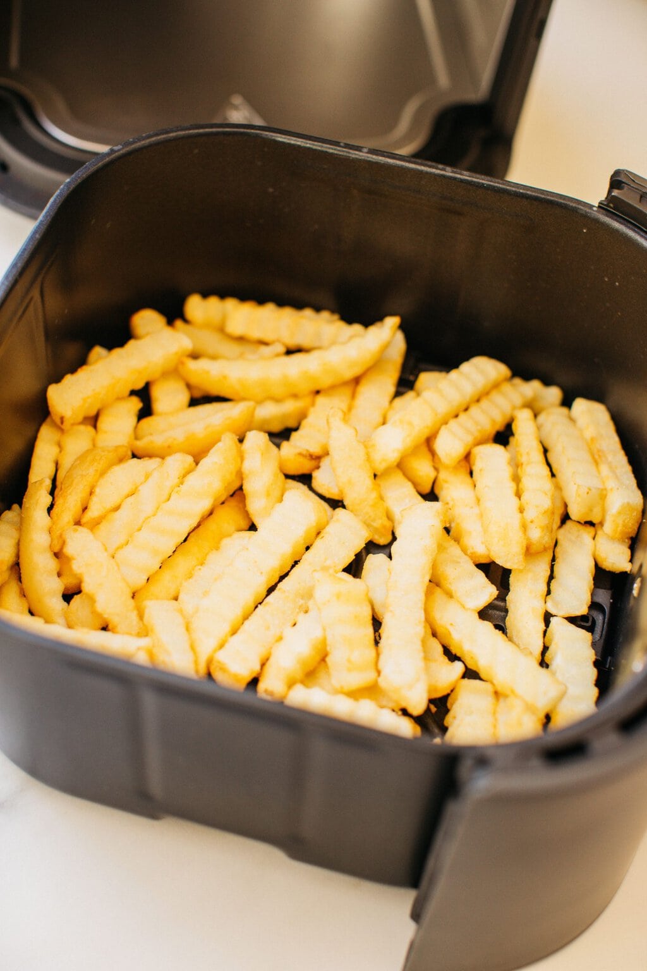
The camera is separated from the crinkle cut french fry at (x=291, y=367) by 56.4 centimeters.
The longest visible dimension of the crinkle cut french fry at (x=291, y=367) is 7.5 centimeters.
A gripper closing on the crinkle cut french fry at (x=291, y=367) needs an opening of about 1.4 centimeters.
